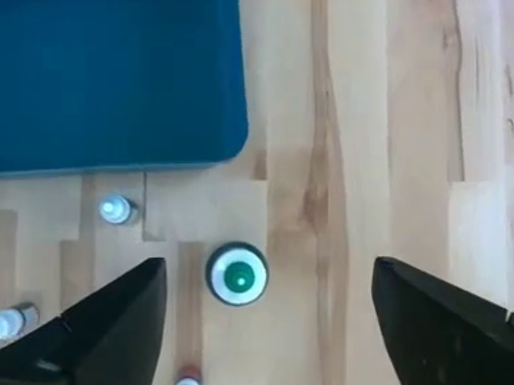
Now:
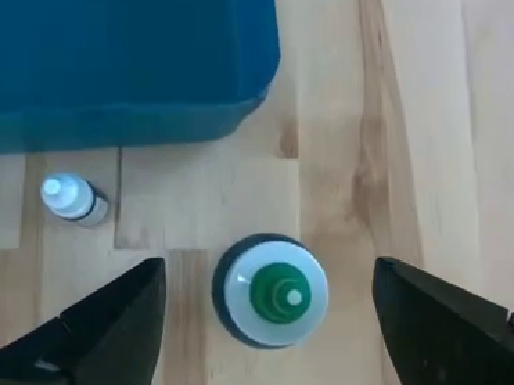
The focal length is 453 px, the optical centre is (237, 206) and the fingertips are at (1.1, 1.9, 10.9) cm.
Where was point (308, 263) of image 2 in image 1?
[256, 263]
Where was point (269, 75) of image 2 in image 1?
[242, 144]
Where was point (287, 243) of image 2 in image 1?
[246, 252]
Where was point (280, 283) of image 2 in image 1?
[238, 273]
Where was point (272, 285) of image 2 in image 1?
[234, 274]
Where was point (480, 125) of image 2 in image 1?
[394, 157]
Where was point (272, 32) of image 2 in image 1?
[243, 113]
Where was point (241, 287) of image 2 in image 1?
[220, 273]
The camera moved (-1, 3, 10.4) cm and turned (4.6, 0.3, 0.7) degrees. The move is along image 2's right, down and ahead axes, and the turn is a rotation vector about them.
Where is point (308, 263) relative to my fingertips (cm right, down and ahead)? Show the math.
In image 1: (256, 263)
Lens distortion: small
Without the rotation = (256, 263) rotated by (-4.6, -0.3, -0.7) degrees = (255, 300)
Shift in x = 255 - 308 = -53 px
Pixels from centre = 255 - 237 = 18 px
Depth = (focal length * move right - pixels from centre * move ahead) / shift = (453 * (-1) - 18 * 10.4) / (-53) = (-453 - 187.2) / (-53) = -640.2 / (-53) = 12.1 cm
Right of the camera = (x - centre x) * depth / focal length = (308 - 237) * 12.1 / 453 = 1.9 cm
Down from the camera = (y - centre y) * depth / focal length = (263 - 206) * 12.1 / 453 = 1.5 cm
Offset = (right, down, depth) - fingertips = (1.9, 1.5, 12.1) - (1.1, 1.9, 10.9) = (0.8, -0.4, 1.2) cm
Between the fingers? maybe
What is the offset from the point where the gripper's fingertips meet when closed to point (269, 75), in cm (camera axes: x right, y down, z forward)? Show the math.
In image 1: (242, 144)
Lens distortion: small
Without the rotation = (242, 144) rotated by (-4.6, -0.3, -0.7) degrees = (239, 181)
Shift in y = 181 - 75 = 106 px
Pixels from centre = 181 - 206 = -25 px
Depth = (focal length * move down - pixels from centre * move ahead) / shift = (453 * 3 - (-25) * 10.4) / 106 = (1359 - (-260)) / 106 = 1619 / 106 = 15.3 cm
Right of the camera = (x - centre x) * depth / focal length = (269 - 237) * 15.3 / 453 = 1.1 cm
Down from the camera = (y - centre y) * depth / focal length = (75 - 206) * 15.3 / 453 = -4.4 cm
Offset = (right, down, depth) - fingertips = (1.1, -4.4, 15.3) - (1.1, 1.9, 10.9) = (0.0, -6.3, 4.4) cm
Between the fingers? no
